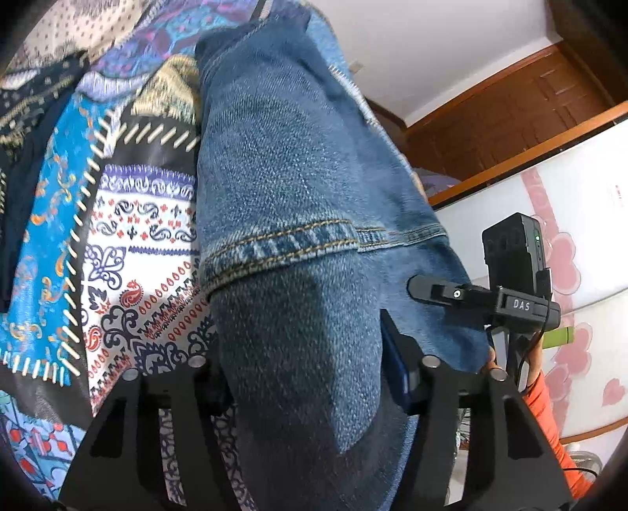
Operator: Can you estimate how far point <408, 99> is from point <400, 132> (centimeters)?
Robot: 33.3 cm.
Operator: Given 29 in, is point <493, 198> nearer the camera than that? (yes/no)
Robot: No.
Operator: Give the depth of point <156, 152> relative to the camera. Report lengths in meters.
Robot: 0.129 m.
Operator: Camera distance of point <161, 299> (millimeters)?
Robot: 116 mm.
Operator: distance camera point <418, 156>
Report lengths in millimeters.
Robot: 1825 mm.
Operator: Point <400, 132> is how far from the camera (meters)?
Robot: 1.902 m.
